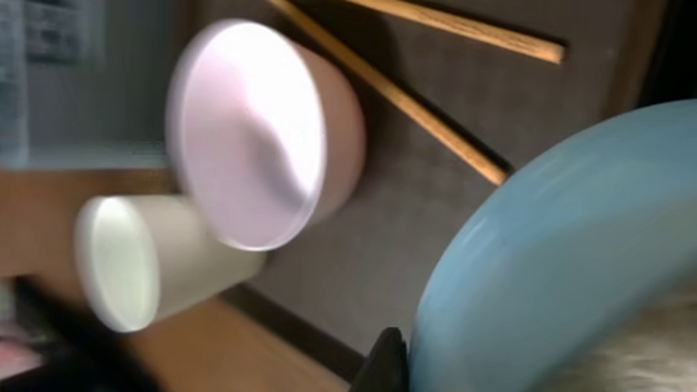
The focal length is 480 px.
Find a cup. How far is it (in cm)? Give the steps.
Pixel: (156, 263)
Opposite edges: (138, 196), (188, 305)
Apparent span = √((188 − 138)² + (305 − 196)²) = 120 px
True span ≈ 6.7 cm
Depth = focal length × true span ÷ apparent span = 480 × 6.7 ÷ 120 = 26.8 cm
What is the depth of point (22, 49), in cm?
28.0
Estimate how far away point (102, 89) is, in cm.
32.0
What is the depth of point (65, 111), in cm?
30.6
